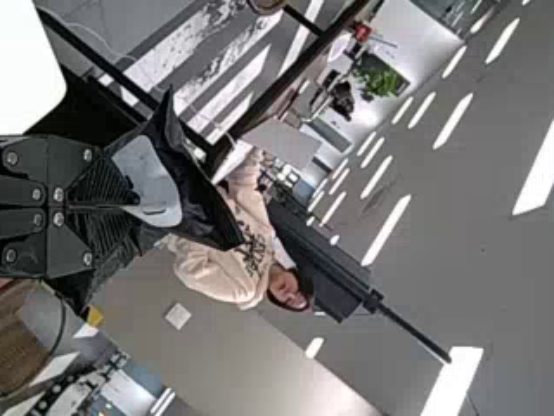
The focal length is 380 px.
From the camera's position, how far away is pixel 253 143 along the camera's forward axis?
1323 mm

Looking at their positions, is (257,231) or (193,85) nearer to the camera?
(257,231)

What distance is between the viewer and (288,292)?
1878 millimetres

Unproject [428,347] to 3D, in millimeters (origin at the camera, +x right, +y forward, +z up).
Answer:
(779, 1987, -722)

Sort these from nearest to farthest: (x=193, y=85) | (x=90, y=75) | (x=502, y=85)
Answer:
(x=90, y=75) → (x=193, y=85) → (x=502, y=85)

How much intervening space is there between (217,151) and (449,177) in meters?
3.980

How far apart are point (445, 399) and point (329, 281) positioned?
101.8cm

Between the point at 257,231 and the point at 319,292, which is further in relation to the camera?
the point at 319,292

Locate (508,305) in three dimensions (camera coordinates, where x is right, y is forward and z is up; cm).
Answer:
(142.8, 241.2, -60.8)

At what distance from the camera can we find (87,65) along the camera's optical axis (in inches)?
76.18

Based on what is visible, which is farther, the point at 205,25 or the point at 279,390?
the point at 205,25

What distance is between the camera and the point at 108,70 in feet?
4.219

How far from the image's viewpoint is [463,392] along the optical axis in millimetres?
2129

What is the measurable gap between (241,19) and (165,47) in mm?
1098

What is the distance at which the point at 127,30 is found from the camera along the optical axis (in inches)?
77.00

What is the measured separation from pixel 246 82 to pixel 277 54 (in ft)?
2.615

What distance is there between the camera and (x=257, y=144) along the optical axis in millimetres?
1322

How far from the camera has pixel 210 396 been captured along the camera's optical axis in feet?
7.155

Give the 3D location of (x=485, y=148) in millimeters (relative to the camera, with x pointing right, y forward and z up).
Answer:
(2330, 4344, 672)

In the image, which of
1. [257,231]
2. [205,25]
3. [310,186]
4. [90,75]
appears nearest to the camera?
[257,231]

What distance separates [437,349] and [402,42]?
31.734 ft

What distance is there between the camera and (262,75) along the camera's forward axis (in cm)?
518.5

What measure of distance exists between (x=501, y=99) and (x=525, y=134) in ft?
4.716
